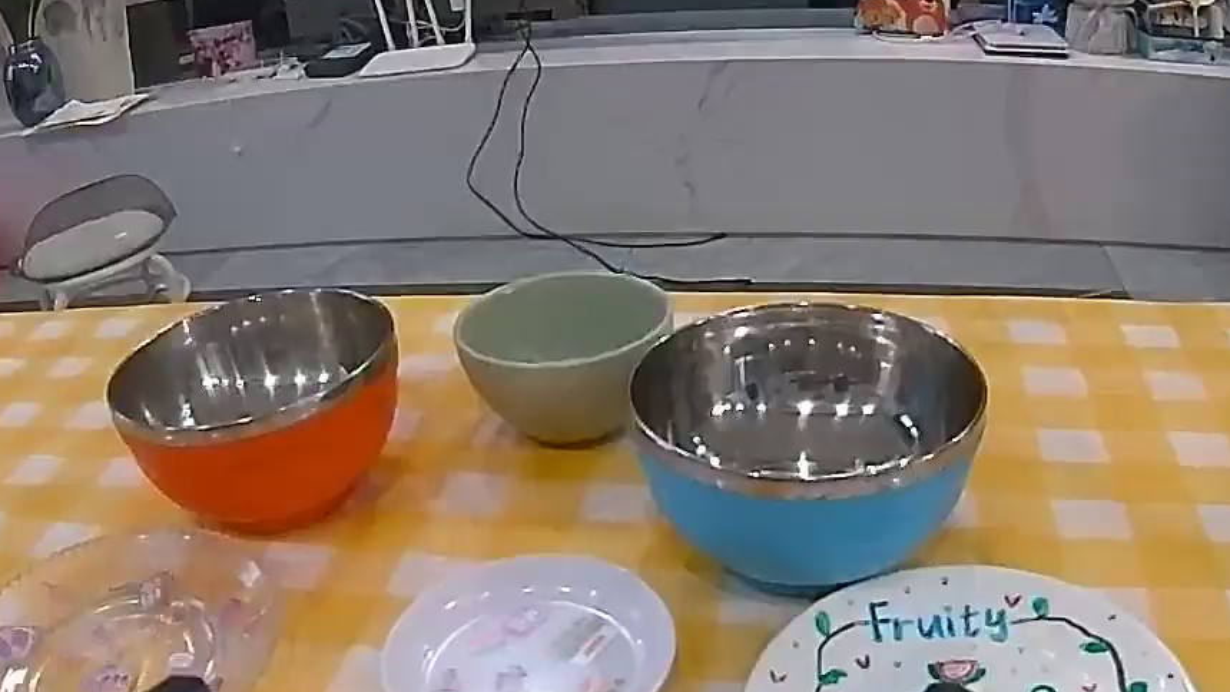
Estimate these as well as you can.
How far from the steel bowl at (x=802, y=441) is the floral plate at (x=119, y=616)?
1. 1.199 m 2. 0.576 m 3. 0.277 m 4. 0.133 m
3
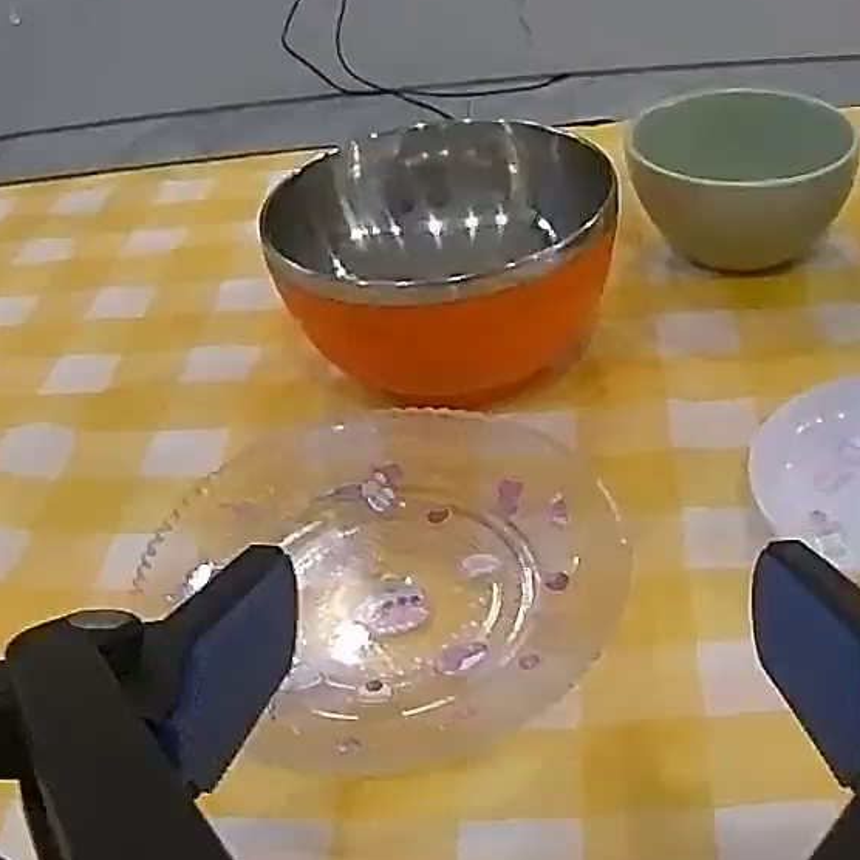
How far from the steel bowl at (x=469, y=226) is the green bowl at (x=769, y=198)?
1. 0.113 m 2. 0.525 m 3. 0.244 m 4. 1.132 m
1
